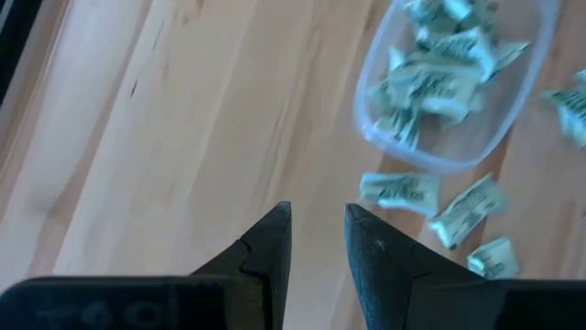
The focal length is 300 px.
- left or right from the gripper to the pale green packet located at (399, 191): right
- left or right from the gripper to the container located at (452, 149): right
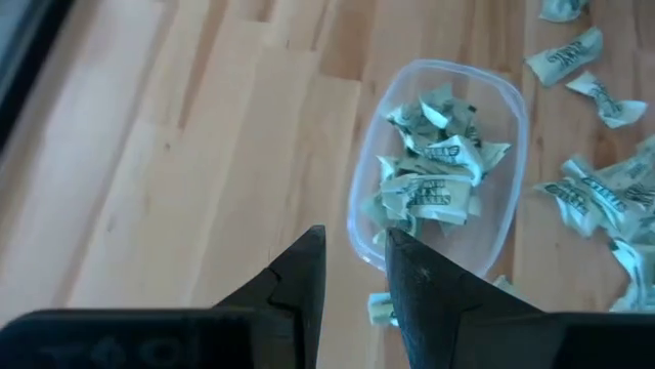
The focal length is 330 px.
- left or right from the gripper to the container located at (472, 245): right
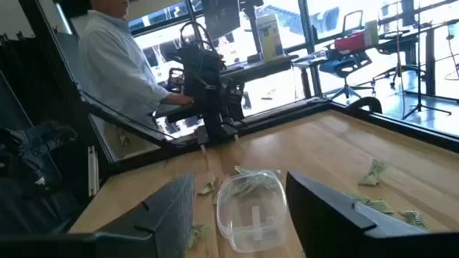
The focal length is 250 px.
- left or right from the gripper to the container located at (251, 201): right
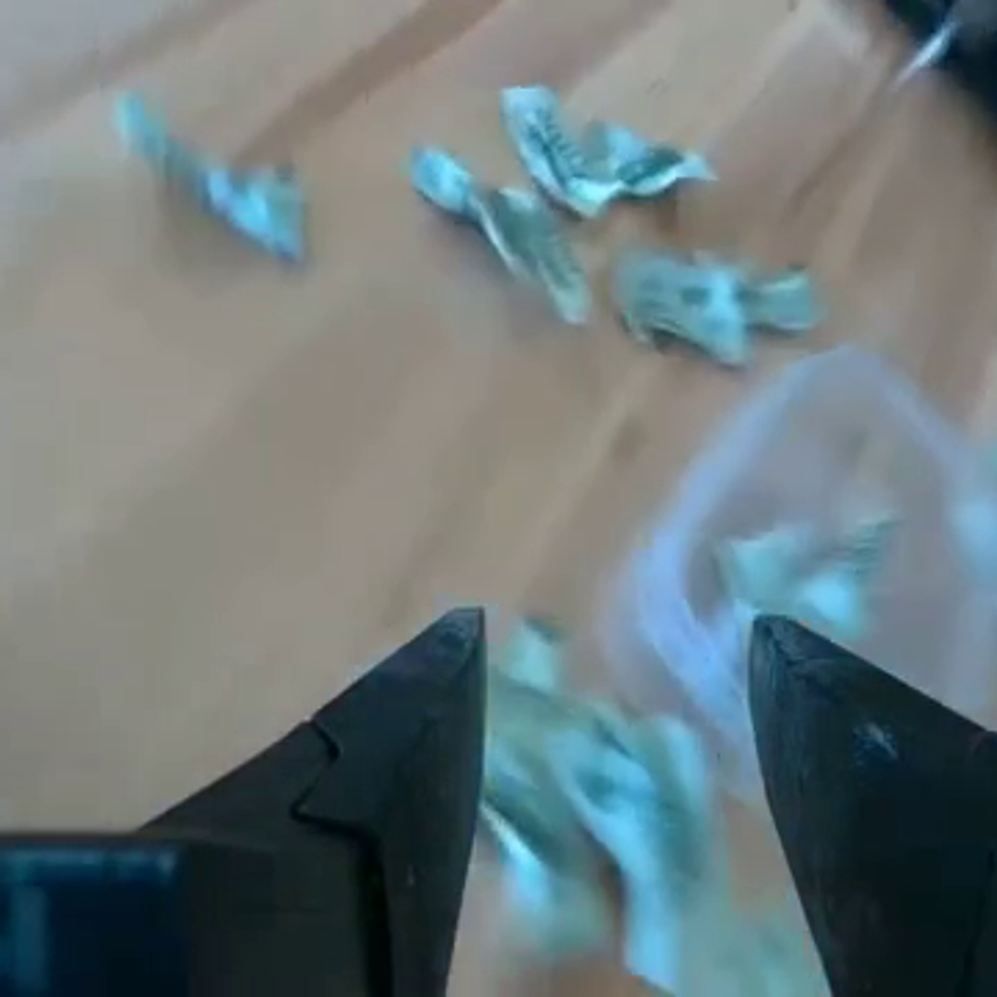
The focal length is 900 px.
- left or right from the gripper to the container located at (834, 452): right
